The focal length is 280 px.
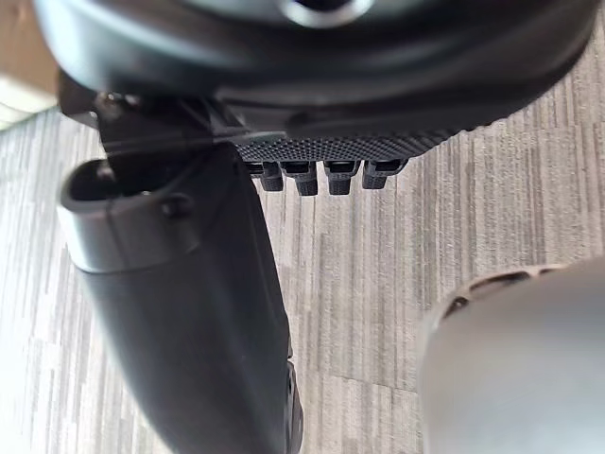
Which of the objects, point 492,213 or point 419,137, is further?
point 492,213

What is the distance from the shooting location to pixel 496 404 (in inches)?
5.87

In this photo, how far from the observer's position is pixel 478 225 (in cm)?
58.7

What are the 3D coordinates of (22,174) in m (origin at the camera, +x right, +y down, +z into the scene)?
(-1.442, -0.286, 1.407)

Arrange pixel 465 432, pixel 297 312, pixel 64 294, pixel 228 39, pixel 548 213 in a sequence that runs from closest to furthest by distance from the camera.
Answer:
pixel 228 39
pixel 465 432
pixel 548 213
pixel 297 312
pixel 64 294

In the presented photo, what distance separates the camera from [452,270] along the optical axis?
23.42 inches

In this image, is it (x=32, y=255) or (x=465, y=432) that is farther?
(x=32, y=255)

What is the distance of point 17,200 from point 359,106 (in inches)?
78.10

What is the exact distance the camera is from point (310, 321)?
0.708 m

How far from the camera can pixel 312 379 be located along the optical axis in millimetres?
686

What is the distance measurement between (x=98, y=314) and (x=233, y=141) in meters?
0.037

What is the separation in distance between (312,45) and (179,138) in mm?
24

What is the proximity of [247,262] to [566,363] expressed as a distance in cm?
17.2

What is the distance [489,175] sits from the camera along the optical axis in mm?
591

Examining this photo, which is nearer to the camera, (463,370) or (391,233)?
(463,370)

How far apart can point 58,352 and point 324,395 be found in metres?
1.088

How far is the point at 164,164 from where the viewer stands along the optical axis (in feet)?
0.143

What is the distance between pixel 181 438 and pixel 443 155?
0.696 m

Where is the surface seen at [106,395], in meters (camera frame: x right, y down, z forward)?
(-0.679, 0.551, 0.948)

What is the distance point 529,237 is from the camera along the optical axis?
0.548 metres

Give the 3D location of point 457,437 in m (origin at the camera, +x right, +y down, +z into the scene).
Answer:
(0.093, 0.130, 0.179)

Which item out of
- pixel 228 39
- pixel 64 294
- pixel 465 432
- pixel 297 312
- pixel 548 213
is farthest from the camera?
pixel 64 294

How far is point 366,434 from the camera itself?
0.620 m
